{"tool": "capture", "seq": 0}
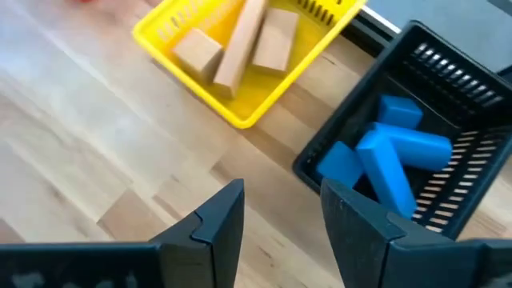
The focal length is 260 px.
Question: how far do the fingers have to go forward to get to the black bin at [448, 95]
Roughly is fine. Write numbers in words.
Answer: thirteen centimetres

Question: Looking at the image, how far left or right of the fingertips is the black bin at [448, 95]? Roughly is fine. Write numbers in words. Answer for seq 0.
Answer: right by fifteen centimetres

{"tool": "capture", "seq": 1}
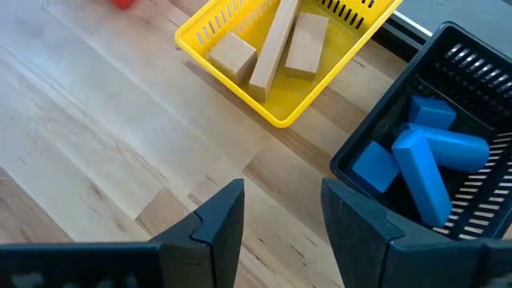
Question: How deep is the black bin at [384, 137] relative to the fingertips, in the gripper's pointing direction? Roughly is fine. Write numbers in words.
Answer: thirteen centimetres

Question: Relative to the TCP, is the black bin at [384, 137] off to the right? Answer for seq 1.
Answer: yes

